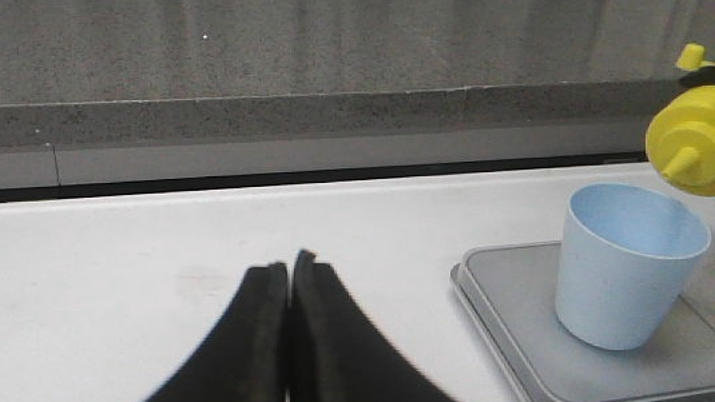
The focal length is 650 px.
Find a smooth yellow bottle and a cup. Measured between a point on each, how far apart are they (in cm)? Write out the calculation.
Smooth yellow bottle: at (680, 132), depth ≈ 38.2 cm
Cup: at (622, 262), depth ≈ 36.3 cm
Difference across the image ≈ 8.4 cm
Depth difference = 38.2 - 36.3 = 1.9 cm
Straight-line distance = √(difference across the image² + depth difference²) = √(8.4² + 1.9²) = 8.6 cm
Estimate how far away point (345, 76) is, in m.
0.61
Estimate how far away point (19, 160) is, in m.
0.57
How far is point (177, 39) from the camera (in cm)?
68.7
